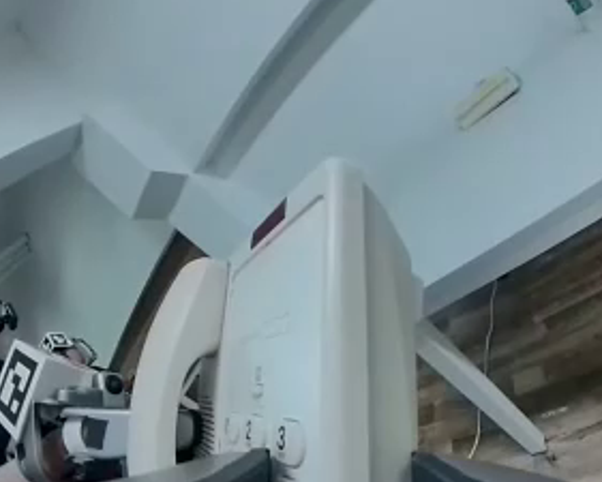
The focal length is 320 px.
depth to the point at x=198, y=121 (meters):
1.600
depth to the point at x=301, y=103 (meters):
1.504
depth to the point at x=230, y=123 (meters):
1.628
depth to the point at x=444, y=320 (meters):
1.420
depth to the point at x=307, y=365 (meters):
0.103
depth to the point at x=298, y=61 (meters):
1.410
